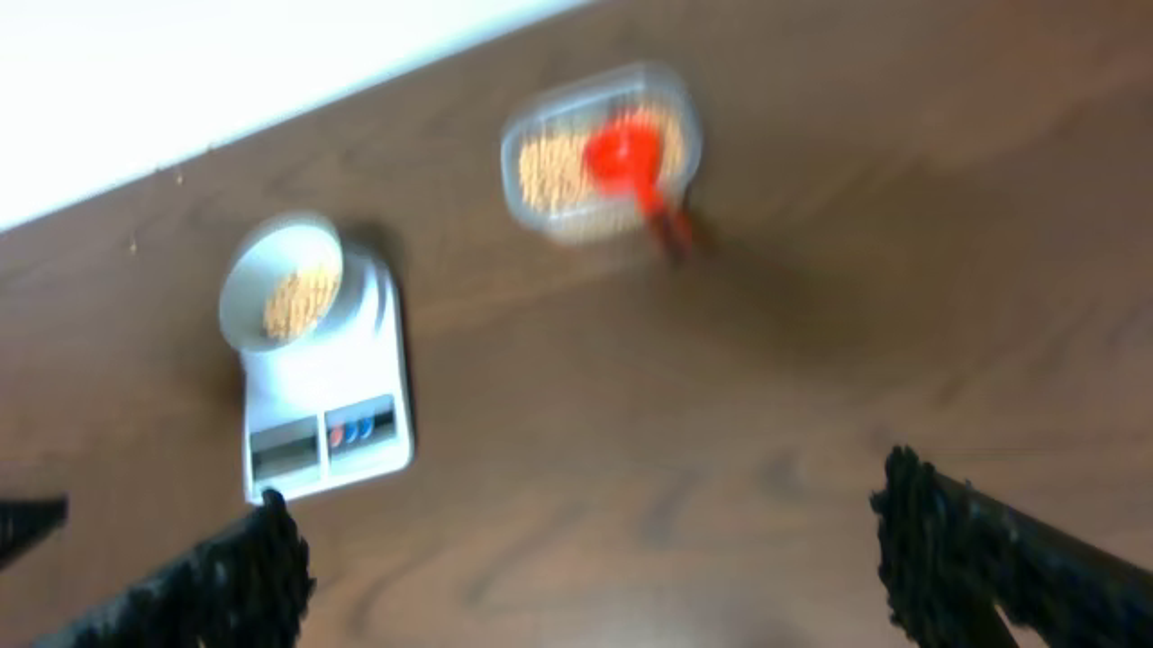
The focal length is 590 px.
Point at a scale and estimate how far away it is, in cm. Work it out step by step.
Pixel: (326, 378)
Endpoints: (242, 363), (403, 340)
Size in pixels = √((403 − 242)² + (363 − 340)²) = 163 px
True size ≈ 14.8 cm
Distance = focal length × true size ÷ size in pixels = 590 × 14.8 ÷ 163 = 53.6 cm
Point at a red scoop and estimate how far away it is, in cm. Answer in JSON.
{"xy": [622, 150], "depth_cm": 48.3}
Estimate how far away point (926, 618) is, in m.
0.082
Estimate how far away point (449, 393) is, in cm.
50.2
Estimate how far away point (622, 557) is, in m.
0.415
